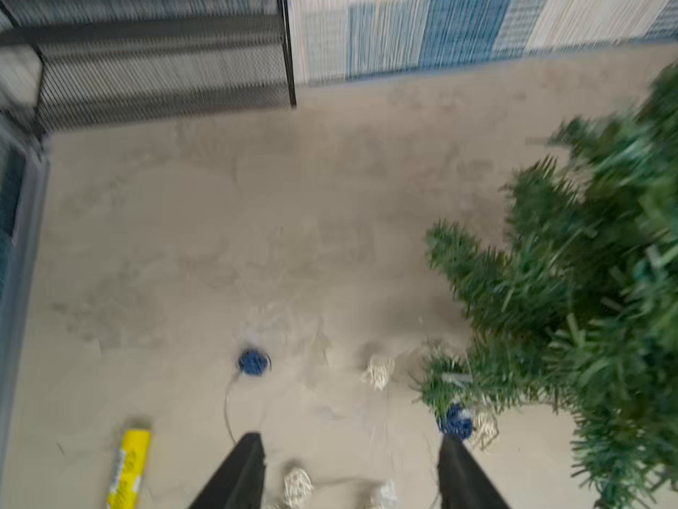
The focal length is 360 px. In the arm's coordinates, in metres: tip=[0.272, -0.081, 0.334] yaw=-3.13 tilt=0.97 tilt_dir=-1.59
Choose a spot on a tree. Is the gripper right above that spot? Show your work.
Tree: at (677, 303)
Where the gripper would land: (337, 457)
Gap right in the picture ≈ 0.138 m
Gap up in the picture ≈ 0.052 m
Picture right, in the arm's axes = (cos(yaw), sin(yaw)) = (cos(-3.13), sin(-3.13)) = (-1.000, -0.012)
Picture up, in the arm's axes = (-sin(yaw), cos(yaw)) = (0.012, -1.000)
Move = gap right * picture right + gap up * picture up = 0.138 * (-1.000, -0.012) + 0.052 * (0.012, -1.000) = (-0.137, -0.054) m
New position = tip + move = (0.272, -0.081) + (-0.137, -0.054) = (0.135, -0.135) m
Length of the move = sqrt((-0.137)^2 + (-0.054)^2) = 0.147 m
Lined up (within 0.02 m)? 0.147 >= 0.02, so no
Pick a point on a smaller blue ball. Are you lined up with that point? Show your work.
Smaller blue ball: at (252, 359)
Where the gripper would land: (337, 457)
Gap right in the picture ≈ -0.097 m
Gap up in the picture ≈ 0.090 m
Picture right, in the arm's axes = (cos(yaw), sin(yaw)) = (cos(-3.13), sin(-3.13)) = (-1.000, -0.012)
Picture up, in the arm's axes = (-sin(yaw), cos(yaw)) = (0.012, -1.000)
Move = gap right * picture right + gap up * picture up = -0.097 * (-1.000, -0.012) + 0.090 * (0.012, -1.000) = (0.098, -0.089) m
New position = tip + move = (0.272, -0.081) + (0.098, -0.089) = (0.370, -0.170) m
Length of the move = sqrt(0.098^2 + (-0.089)^2) = 0.132 m
Lined up (within 0.02 m)? 0.132 >= 0.02, so no
